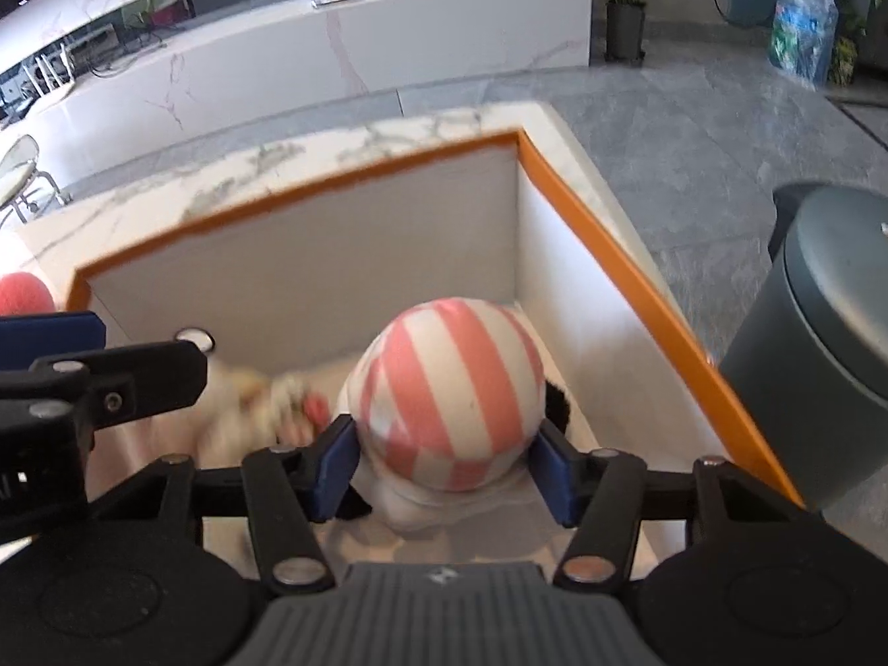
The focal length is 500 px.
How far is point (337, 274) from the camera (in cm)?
23.2
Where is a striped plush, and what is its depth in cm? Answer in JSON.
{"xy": [448, 395], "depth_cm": 10.7}
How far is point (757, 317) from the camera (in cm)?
41.0
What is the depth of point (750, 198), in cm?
96.4
